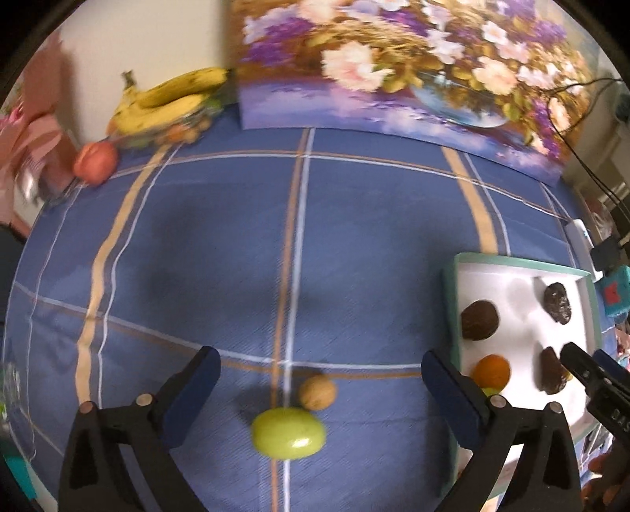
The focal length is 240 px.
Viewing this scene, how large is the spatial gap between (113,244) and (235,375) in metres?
0.21

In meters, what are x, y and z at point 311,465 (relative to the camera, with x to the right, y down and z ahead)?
(-0.005, 0.143, 0.143)

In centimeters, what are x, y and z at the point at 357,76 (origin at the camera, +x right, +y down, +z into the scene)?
(4.8, -24.6, 22.0)

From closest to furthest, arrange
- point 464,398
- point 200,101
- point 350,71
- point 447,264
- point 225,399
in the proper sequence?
point 464,398
point 225,399
point 447,264
point 350,71
point 200,101

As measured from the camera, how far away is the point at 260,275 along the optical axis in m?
0.20

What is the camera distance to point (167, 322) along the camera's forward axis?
0.592ft

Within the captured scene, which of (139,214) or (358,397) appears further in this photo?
(139,214)

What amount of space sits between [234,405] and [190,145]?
0.33 m

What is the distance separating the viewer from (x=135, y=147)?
26.6cm

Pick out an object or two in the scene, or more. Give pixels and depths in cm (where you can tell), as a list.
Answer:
- small tan fruit [317,392]: 15.0 cm
- peach [95,162]
- green grape [288,433]: 12.7 cm

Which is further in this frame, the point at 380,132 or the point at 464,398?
the point at 380,132

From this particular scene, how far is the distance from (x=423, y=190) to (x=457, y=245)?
0.07 m

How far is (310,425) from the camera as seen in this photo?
0.13 metres

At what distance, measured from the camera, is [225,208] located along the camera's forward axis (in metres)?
0.23

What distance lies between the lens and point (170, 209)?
22.6 cm

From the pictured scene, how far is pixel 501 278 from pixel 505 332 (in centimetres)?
5.8

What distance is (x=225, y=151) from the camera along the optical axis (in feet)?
0.86

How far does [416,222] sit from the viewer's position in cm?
22.3
